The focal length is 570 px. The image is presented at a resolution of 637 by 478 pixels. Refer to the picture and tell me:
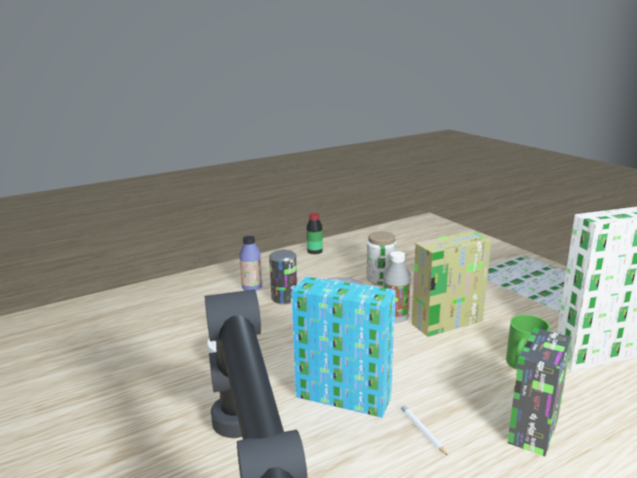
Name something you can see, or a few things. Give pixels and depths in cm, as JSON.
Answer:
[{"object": "box", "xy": [450, 282], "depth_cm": 120.1}, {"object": "bottle", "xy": [250, 264], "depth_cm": 142.2}, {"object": "pencil", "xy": [424, 429], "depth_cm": 94.1}]

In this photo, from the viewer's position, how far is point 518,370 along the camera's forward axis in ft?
2.840

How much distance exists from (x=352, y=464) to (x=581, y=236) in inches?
22.58

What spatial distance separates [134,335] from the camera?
1.256 metres

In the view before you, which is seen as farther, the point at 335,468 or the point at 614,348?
the point at 614,348

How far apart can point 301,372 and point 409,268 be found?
0.633 meters

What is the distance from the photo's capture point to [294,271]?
1356mm

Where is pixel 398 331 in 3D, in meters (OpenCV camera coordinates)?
(0.177, 0.204, 1.254)

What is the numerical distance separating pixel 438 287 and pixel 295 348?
362mm

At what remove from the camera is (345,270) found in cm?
155.7

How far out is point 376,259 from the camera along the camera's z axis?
4.710 feet

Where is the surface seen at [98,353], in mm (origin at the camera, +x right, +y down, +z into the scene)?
(-464, 241, 1193)

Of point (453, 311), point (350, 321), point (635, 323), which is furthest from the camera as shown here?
point (453, 311)

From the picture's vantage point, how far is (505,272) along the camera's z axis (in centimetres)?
152.3

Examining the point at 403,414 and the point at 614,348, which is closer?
the point at 403,414

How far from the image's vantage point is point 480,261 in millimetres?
1220

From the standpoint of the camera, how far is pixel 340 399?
100.3 centimetres

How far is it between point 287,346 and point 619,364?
0.667 m
